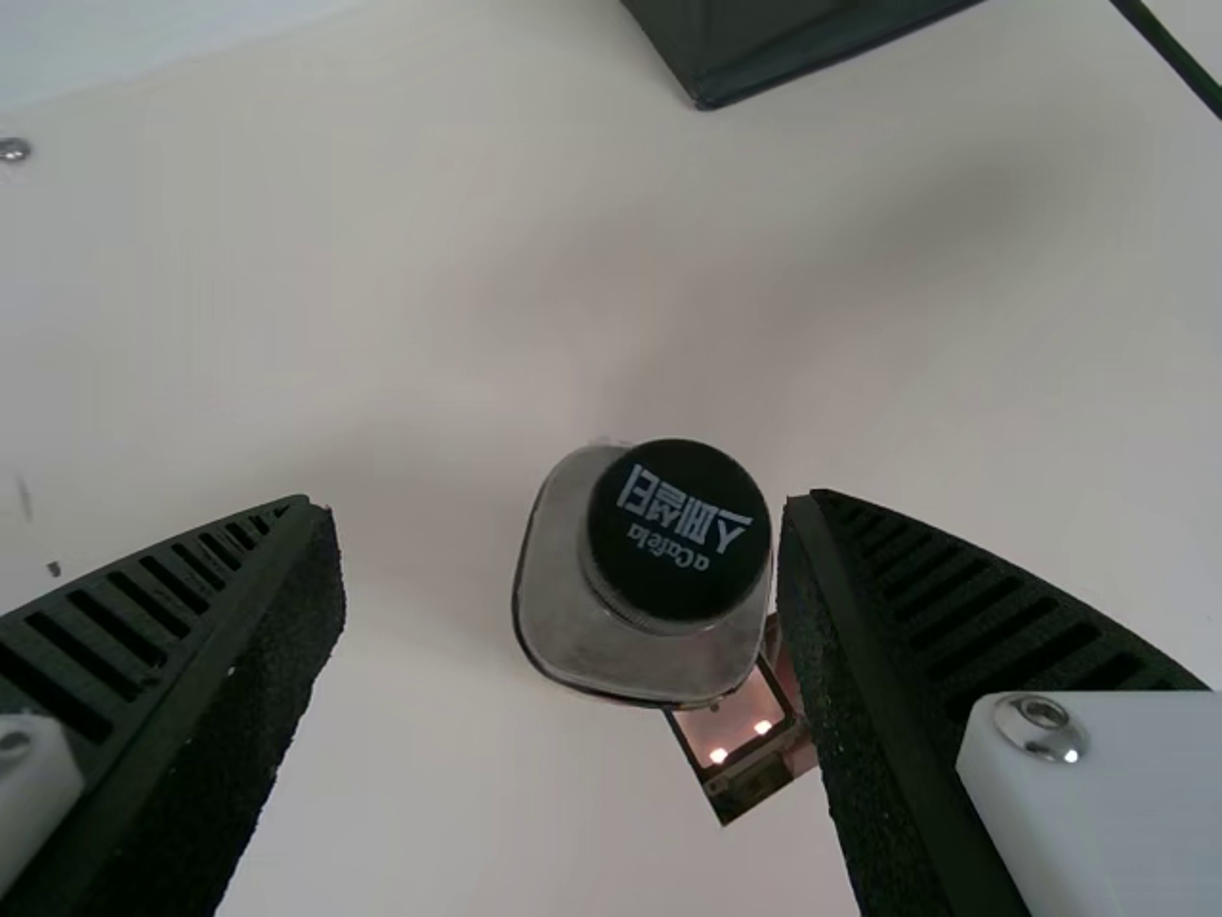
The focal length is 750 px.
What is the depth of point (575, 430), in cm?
33.1
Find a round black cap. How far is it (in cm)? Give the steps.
Location: (676, 520)
Opposite edges: (678, 440), (678, 629)
Span in pixels = 629 - 440 = 189 px
True span ≈ 3.8 cm
Depth = focal length * true span / span in pixels = 750 * 3.8 / 189 = 15.1 cm
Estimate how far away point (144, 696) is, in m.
0.076
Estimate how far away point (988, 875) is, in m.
0.060
